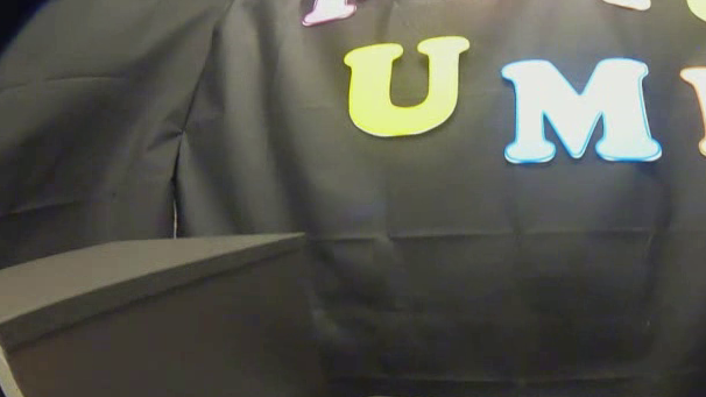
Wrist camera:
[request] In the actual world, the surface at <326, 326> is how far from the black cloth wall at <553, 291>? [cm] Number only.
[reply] 56.1
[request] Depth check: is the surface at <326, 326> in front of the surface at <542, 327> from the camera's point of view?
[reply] No.
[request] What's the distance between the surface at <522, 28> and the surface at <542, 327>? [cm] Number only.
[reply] 86.3
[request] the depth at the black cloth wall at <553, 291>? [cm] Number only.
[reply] 71.8
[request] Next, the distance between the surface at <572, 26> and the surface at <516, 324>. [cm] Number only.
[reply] 87.3
